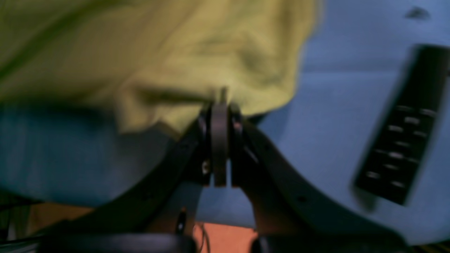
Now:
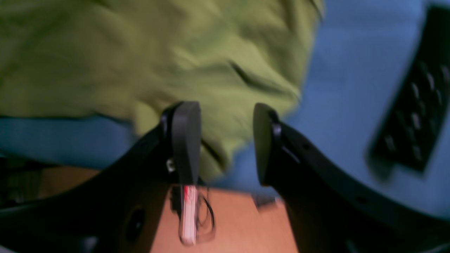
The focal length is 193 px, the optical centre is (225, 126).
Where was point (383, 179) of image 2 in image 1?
[367, 210]
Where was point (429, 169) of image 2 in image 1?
[409, 202]
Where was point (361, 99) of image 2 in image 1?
[345, 135]
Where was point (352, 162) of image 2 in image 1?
[338, 195]
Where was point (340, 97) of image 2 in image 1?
[326, 132]
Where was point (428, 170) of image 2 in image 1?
[407, 205]
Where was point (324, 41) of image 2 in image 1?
[311, 81]
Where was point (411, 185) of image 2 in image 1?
[392, 217]
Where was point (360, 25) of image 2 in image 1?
[343, 67]
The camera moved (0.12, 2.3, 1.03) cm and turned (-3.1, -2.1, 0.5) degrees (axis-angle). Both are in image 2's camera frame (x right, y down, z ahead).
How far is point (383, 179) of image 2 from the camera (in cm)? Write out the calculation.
Match in image 1: (367, 210)
Lens distortion: small
Corrected for the turn = (367, 210) rotated by (3.1, 2.1, -0.5) degrees = (376, 199)
Disparity in y = 199 - 179 = 20 px
Pixels from centre = 199 - 126 = 73 px
Depth = (focal length × move down - pixels from centre × move ahead) / disparity = (193 × 2.3 - 73 × 1.03) / 20 = (443.9 - 75.19) / 20 = 368.71 / 20 = 18.4 cm
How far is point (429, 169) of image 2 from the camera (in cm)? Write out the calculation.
Match in image 1: (409, 202)
Lens distortion: too large to triangulate
Estimated depth ≈ 16.8 cm
